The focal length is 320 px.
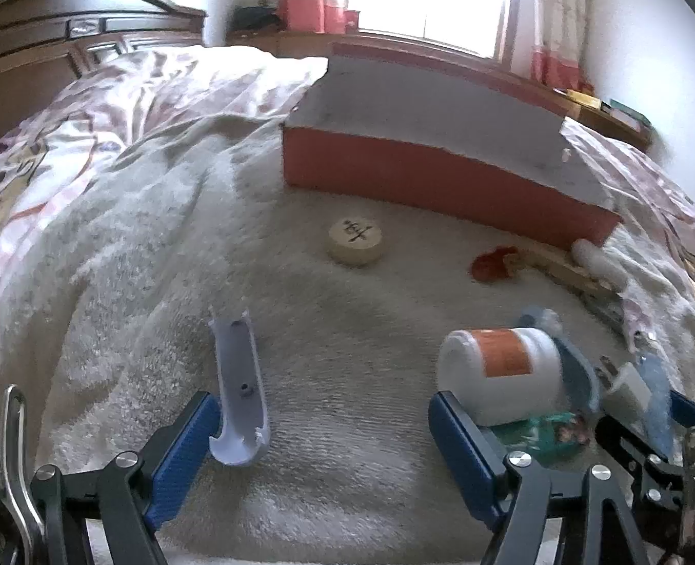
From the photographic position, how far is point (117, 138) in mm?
344

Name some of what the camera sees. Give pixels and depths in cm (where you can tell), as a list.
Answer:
- pink printed quilt (83, 135): 28.6 cm
- dark carved wooden headboard (42, 32)

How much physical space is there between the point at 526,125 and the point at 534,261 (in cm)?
20.9

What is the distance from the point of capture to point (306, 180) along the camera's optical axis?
0.209 meters

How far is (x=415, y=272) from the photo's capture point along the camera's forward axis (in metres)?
0.179

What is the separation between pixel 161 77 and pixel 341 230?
0.621 m

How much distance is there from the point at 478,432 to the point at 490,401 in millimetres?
21

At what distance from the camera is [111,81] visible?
0.354m

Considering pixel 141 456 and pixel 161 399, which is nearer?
pixel 141 456

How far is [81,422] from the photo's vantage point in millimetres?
94

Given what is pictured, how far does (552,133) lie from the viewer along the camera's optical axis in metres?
0.287

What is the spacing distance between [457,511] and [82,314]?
19.9 centimetres

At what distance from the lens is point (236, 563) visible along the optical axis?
0.236 feet

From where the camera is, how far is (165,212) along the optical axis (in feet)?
0.597

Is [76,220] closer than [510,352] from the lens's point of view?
No

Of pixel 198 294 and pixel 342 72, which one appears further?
pixel 342 72

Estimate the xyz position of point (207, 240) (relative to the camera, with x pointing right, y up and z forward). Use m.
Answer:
(-0.081, 0.025, 0.170)

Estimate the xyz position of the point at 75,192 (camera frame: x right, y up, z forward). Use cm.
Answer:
(-27.8, 10.3, 22.7)
